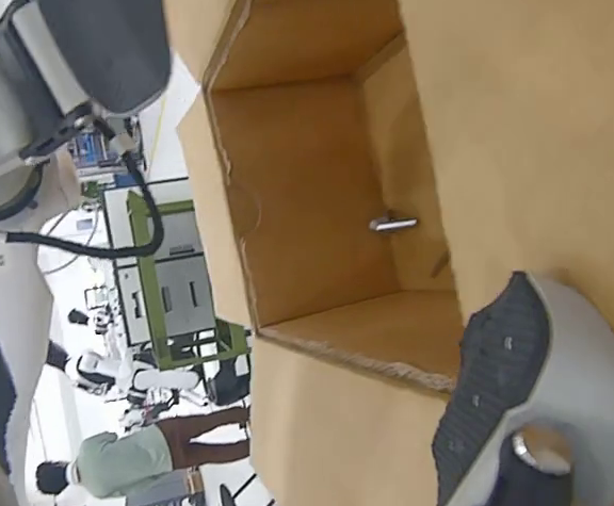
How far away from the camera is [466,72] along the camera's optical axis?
12.5cm

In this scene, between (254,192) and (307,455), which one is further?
(254,192)

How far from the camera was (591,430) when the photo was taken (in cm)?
8.1

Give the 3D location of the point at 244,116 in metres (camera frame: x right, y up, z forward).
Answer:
(-0.060, 0.124, 0.472)

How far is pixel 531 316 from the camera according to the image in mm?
93

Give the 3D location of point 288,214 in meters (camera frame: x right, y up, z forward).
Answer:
(-0.021, 0.034, 0.485)

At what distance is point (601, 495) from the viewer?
8.0 centimetres

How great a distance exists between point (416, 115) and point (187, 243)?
169.0 cm

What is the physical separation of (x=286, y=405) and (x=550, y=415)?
31.7cm

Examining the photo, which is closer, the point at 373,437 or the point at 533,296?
the point at 533,296

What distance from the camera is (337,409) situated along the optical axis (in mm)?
294

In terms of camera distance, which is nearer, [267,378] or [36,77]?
[36,77]

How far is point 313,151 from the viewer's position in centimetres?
49.7

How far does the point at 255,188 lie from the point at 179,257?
1629 millimetres

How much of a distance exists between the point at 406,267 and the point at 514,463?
1.440ft

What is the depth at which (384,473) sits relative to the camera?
24.3 cm

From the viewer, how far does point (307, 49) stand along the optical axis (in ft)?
1.399

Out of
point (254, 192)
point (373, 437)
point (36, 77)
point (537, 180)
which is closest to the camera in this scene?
point (537, 180)

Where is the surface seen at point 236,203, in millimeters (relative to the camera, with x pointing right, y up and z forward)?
(-68, 43, 468)

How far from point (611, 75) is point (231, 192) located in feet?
1.299

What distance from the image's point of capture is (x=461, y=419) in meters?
0.093

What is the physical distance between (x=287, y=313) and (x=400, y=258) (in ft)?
0.414

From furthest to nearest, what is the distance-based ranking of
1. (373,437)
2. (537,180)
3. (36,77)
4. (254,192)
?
(254,192), (373,437), (36,77), (537,180)
